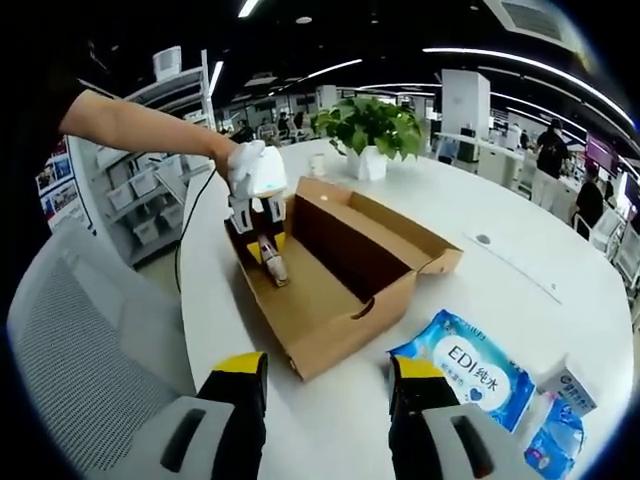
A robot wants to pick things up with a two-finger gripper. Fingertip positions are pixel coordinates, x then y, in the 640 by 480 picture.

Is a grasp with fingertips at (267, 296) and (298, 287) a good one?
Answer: No

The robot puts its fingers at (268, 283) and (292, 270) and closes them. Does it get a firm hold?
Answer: Yes

